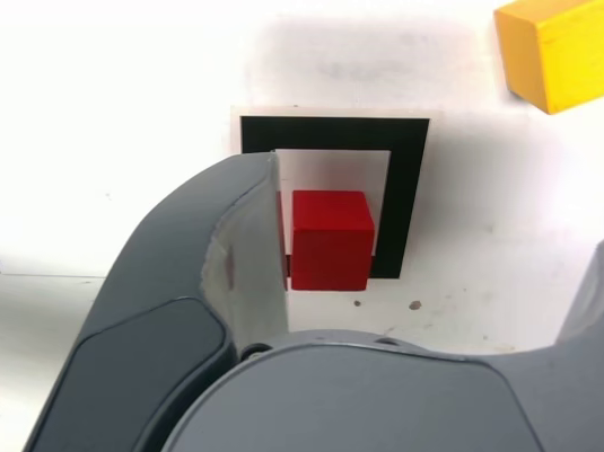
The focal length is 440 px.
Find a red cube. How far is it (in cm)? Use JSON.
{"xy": [332, 240], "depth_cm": 21.8}
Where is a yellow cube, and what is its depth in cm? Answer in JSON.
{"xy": [576, 34], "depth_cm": 16.5}
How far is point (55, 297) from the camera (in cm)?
29.5
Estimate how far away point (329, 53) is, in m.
0.211
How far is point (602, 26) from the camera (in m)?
0.164
